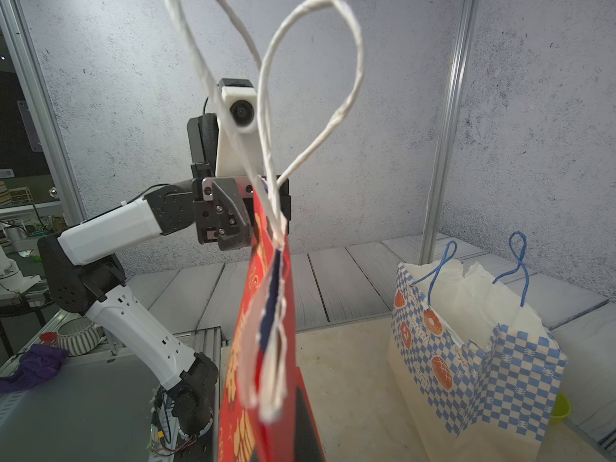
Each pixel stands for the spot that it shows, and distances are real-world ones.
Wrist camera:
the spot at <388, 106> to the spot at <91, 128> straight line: 70.7 cm.
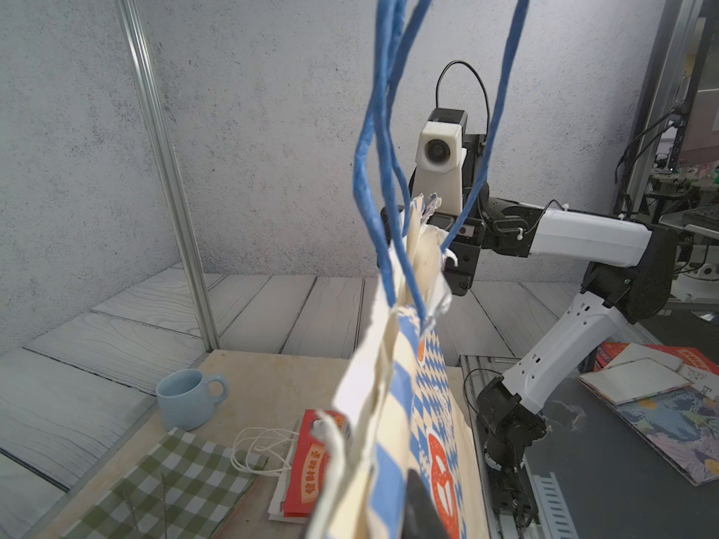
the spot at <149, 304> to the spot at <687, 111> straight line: 102.5 cm.
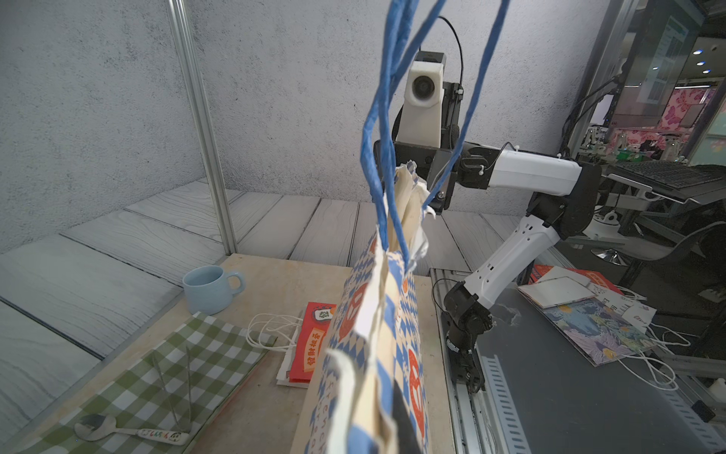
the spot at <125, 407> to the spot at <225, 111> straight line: 67.8 cm.
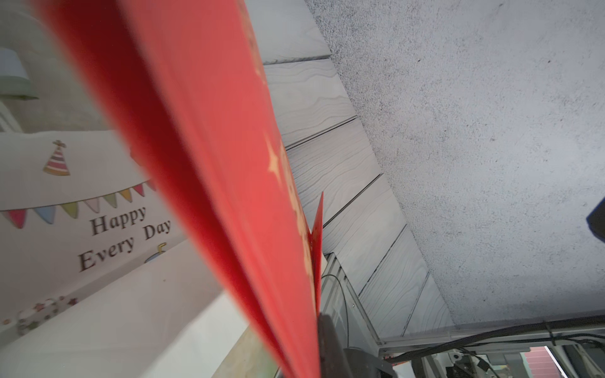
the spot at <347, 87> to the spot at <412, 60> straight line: 12.4 cm.
